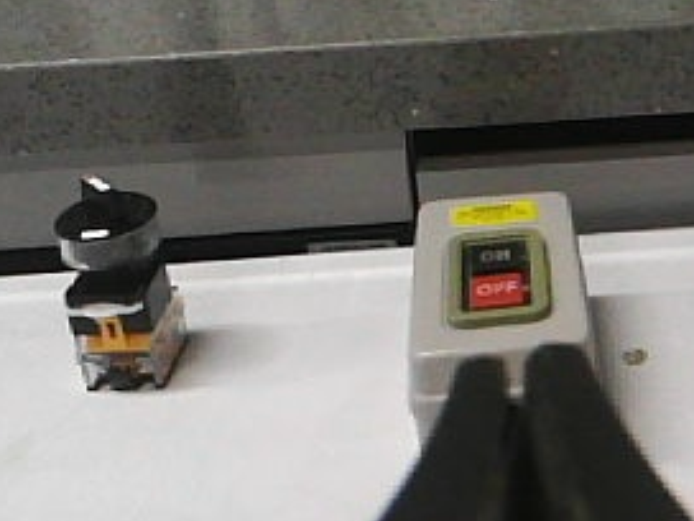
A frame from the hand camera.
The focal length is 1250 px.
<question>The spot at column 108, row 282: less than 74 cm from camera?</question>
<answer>Yes.</answer>
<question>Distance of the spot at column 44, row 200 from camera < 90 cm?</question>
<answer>Yes.</answer>
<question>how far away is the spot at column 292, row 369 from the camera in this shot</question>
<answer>The depth is 47.7 cm.</answer>
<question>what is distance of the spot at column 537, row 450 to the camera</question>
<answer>Somewhere near 9.4 cm.</answer>
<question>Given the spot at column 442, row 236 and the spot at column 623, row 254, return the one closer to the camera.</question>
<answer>the spot at column 442, row 236</answer>
